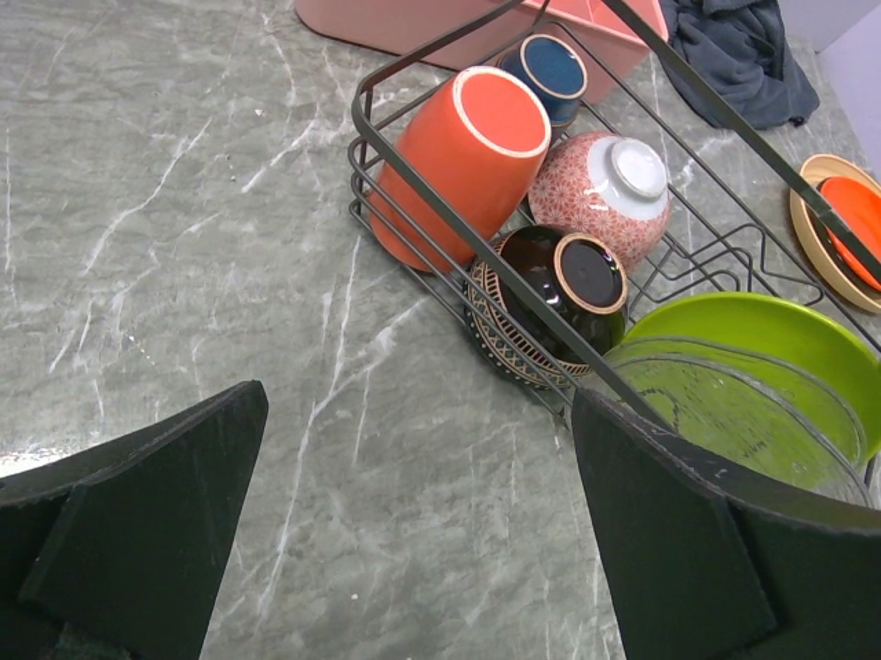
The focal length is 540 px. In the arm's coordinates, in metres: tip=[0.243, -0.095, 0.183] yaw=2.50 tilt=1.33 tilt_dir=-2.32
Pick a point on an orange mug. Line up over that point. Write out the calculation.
Orange mug: pixel (478, 138)
Spot straight below the gripper: (304, 483)
Offset right in the image ≈ 0.043 m
Offset up in the image ≈ 0.147 m
Image right, in the arm's axes = (cos(yaw), sin(yaw)) = (cos(2.50), sin(2.50)) = (-0.801, 0.598)
Image up, in the arm's axes = (-sin(yaw), cos(yaw)) = (-0.598, -0.801)
Move = offset right * image right + offset up * image up = 0.043 * (-0.801, 0.598) + 0.147 * (-0.598, -0.801) = (-0.122, -0.092) m
Target = tip + move = (0.243, -0.095) + (-0.122, -0.092) = (0.121, -0.187) m
Distance to move = sqrt((-0.122)^2 + (-0.092)^2) = 0.153 m
Already lined up (within 0.02 m)? 0.153 >= 0.02, so no
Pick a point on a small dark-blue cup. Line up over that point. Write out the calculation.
Small dark-blue cup: pixel (543, 62)
Spot straight below the gripper: (304, 483)
Offset right in the image ≈ 0.101 m
Offset up in the image ≈ 0.252 m
Image right, in the arm's axes = (cos(yaw), sin(yaw)) = (cos(2.50), sin(2.50)) = (-0.801, 0.598)
Image up, in the arm's axes = (-sin(yaw), cos(yaw)) = (-0.598, -0.801)
Move = offset right * image right + offset up * image up = 0.101 * (-0.801, 0.598) + 0.252 * (-0.598, -0.801) = (-0.232, -0.141) m
Target = tip + move = (0.243, -0.095) + (-0.232, -0.141) = (0.011, -0.236) m
Distance to move = sqrt((-0.232)^2 + (-0.141)^2) = 0.271 m
Already lined up (within 0.02 m)? 0.271 >= 0.02, so no
